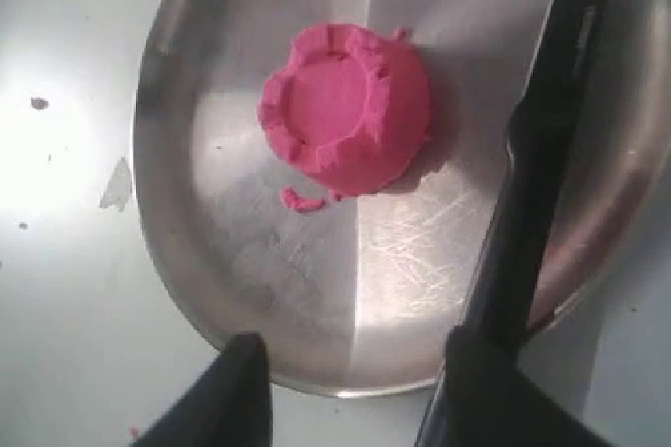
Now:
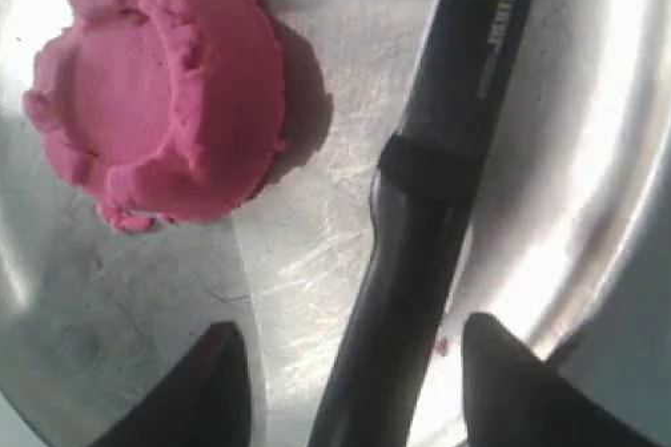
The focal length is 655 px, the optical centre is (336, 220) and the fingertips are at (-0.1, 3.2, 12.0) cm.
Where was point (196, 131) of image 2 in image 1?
[382, 115]
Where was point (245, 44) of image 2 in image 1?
[409, 72]
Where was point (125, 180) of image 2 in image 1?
[330, 151]
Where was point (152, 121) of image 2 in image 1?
[347, 117]
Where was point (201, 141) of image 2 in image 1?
[384, 124]
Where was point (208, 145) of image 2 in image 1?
[386, 129]
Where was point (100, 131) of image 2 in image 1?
[308, 126]
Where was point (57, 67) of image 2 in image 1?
[281, 88]
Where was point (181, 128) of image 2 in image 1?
[372, 114]
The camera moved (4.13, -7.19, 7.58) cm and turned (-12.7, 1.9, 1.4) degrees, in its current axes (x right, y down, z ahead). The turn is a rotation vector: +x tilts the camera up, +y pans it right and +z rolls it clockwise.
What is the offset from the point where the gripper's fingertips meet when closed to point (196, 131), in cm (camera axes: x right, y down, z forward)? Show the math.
Match in image 1: (382, 115)
Lens distortion: small
With the camera's turn undone = (382, 115) rotated by (12.7, -1.9, -1.4) degrees = (358, -43)
Parallax in y = -43 - 131 = -174 px
Pixels from centre = -43 - 220 = -263 px
Depth = (focal length * move down - pixels from centre * move ahead) / parallax = (655 * (-7.19) - (-263) * 7.58) / (-174) = (-4709.45 - (-1993.54)) / (-174) = -2715.91 / (-174) = 15.6 cm
Right of the camera = (x - centre x) * depth / focal length = (196 - 336) * 15.6 / 655 = -3.3 cm
Down from the camera = (y - centre y) * depth / focal length = (131 - 220) * 15.6 / 655 = -2.1 cm
From the fingertips = (right, down, depth) - fingertips = (-3.3, -2.1, 15.6) - (-0.1, 3.2, 12.0) = (-3.2, -5.3, 3.6) cm
Between the fingers? no
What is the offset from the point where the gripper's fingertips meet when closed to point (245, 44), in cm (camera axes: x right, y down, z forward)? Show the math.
Match in image 1: (409, 72)
Lens distortion: small
With the camera's turn undone = (409, 72) rotated by (12.7, -1.9, -1.4) degrees = (386, -92)
Parallax in x = 386 - 245 = 141 px
Pixels from centre = 386 - 336 = 50 px
Depth = (focal length * move right - pixels from centre * move ahead) / parallax = (655 * 4.13 - 50 * 7.58) / 141 = (2705.15 - 379) / 141 = 2326.15 / 141 = 16.5 cm
Right of the camera = (x - centre x) * depth / focal length = (245 - 336) * 16.5 / 655 = -2.3 cm
Down from the camera = (y - centre y) * depth / focal length = (44 - 220) * 16.5 / 655 = -4.4 cm
From the fingertips = (right, down, depth) - fingertips = (-2.3, -4.4, 16.5) - (-0.1, 3.2, 12.0) = (-2.2, -7.6, 4.5) cm
Between the fingers? no
